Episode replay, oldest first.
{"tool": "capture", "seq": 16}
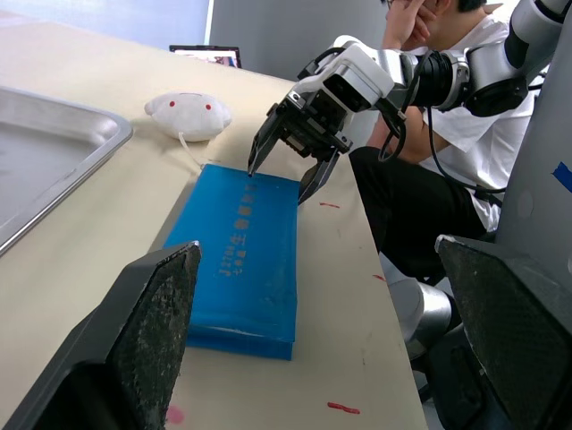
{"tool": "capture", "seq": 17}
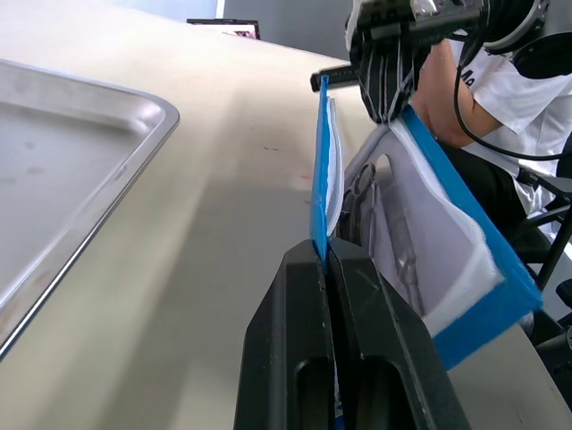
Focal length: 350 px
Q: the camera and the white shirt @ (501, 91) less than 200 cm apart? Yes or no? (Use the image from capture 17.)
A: Yes.
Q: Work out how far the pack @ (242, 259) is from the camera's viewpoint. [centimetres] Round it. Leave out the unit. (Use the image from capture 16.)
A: 22
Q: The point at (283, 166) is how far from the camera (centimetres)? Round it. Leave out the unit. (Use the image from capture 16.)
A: 38
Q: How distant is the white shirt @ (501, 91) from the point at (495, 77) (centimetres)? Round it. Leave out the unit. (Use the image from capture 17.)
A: 3
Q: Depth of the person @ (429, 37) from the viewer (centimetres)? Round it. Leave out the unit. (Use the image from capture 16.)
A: 85
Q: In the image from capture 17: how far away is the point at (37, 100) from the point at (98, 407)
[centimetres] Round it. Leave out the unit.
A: 27
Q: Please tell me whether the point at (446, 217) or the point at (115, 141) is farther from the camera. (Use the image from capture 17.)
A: point at (115, 141)
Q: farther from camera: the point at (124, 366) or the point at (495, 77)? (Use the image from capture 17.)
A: point at (495, 77)
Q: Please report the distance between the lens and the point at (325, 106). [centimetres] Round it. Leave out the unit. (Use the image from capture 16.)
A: 30
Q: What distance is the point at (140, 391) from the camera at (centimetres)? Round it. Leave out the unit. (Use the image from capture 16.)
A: 6
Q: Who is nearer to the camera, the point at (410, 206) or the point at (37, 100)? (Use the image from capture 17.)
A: point at (410, 206)
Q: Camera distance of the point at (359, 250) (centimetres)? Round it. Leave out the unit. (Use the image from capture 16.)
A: 29
